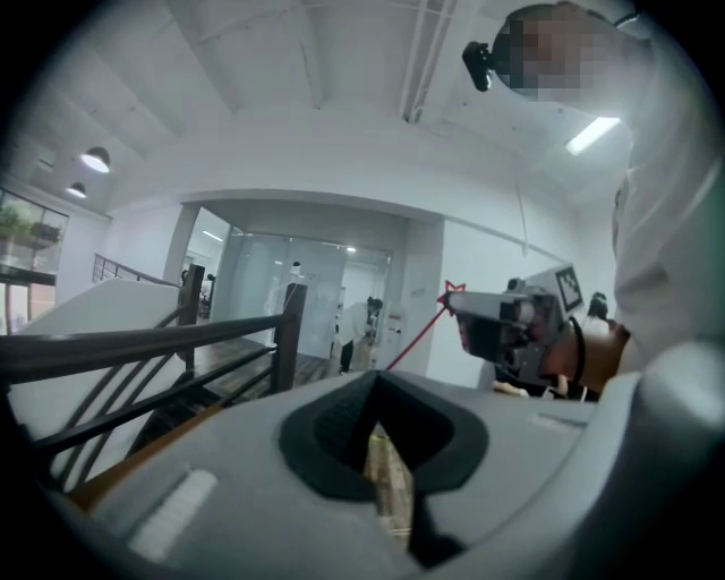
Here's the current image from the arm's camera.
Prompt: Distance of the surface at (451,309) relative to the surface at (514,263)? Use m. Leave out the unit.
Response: 2.18

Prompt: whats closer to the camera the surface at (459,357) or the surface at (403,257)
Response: surface at (459,357)

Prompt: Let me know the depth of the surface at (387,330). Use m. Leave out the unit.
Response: 2.84

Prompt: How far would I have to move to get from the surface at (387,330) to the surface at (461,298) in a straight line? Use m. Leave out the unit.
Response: 2.75

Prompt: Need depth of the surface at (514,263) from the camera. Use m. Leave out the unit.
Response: 1.63

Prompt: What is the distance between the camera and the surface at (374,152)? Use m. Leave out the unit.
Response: 1.62

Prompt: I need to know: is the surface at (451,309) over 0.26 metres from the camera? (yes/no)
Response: No

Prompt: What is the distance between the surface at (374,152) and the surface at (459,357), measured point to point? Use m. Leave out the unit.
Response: 2.37

